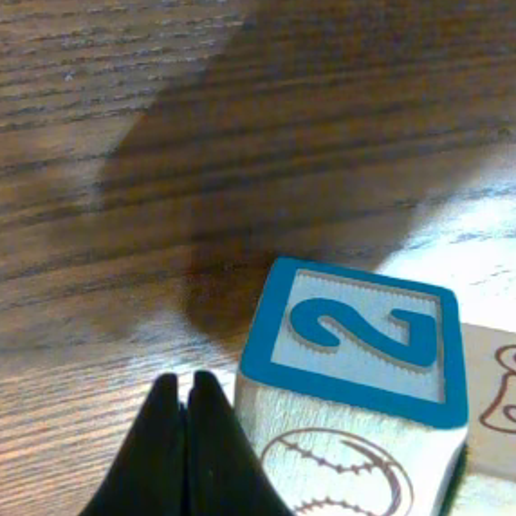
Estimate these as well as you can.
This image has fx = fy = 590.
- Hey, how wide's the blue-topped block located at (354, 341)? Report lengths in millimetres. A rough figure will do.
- Approx. 30 mm
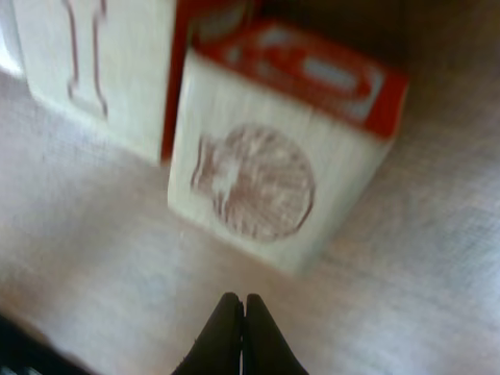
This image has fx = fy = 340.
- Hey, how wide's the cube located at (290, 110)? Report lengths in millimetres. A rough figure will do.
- Approx. 29 mm
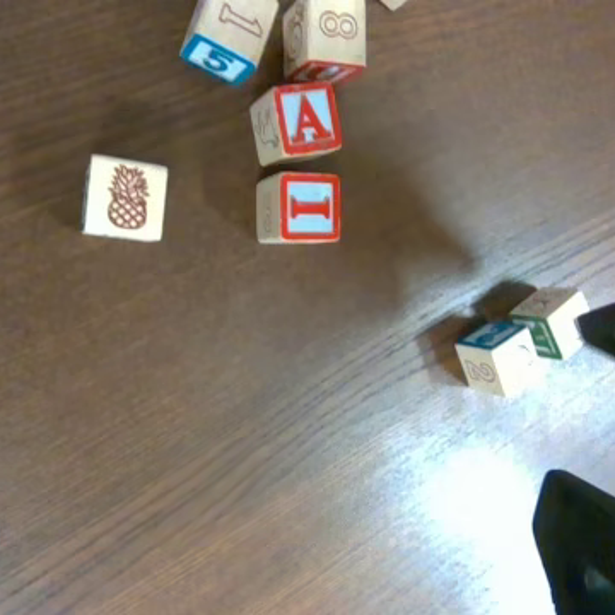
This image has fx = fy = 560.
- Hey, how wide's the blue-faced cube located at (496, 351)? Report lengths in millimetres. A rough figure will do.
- Approx. 40 mm
